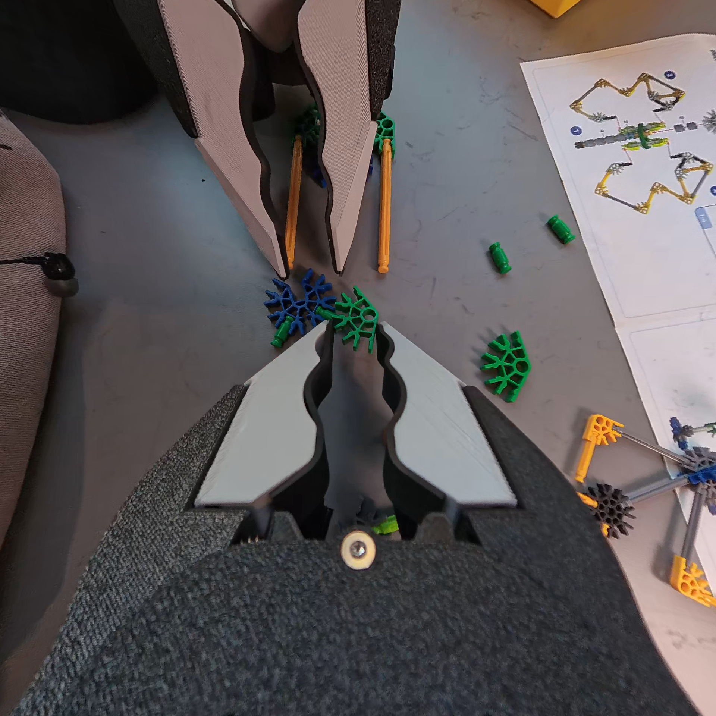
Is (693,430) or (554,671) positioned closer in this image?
(554,671)

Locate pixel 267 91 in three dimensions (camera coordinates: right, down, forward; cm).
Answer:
(-4.6, -13.7, 15.4)

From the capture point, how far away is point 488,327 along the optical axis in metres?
0.164

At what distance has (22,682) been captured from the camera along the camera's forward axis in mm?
129

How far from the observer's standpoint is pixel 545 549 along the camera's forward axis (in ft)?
0.183

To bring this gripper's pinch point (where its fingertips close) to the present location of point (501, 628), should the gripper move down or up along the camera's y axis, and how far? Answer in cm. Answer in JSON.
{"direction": "down", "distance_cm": 5.3}

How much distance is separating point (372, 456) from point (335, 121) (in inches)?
5.81

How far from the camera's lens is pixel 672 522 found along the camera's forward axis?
5.69 inches

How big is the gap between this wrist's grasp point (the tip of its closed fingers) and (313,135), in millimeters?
127

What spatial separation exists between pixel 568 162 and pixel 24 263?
0.995 ft

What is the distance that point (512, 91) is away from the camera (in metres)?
0.197

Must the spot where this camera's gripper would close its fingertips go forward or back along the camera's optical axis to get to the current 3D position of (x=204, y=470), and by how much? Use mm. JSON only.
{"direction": "back", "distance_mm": 83}

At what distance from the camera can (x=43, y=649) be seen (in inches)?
5.17

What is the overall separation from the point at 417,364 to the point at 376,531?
84 mm

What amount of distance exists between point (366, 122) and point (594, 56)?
8.15 inches

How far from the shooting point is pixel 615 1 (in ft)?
0.697

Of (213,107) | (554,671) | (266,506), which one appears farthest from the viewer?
(213,107)

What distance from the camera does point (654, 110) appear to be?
0.193 m

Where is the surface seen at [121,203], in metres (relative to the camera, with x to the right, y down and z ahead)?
(-0.140, -0.092, 0.178)

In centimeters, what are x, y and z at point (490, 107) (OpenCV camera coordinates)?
(8.6, -16.2, 19.4)

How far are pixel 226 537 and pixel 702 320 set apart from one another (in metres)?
0.246

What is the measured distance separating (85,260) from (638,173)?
33.1 cm

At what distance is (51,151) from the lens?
185mm

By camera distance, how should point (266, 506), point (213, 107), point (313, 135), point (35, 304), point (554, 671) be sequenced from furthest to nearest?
point (313, 135), point (35, 304), point (213, 107), point (266, 506), point (554, 671)

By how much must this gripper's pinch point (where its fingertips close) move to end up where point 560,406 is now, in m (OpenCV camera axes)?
(0.105, 0.039, 0.003)

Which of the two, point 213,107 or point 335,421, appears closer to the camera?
point 213,107

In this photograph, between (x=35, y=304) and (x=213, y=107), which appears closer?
(x=213, y=107)
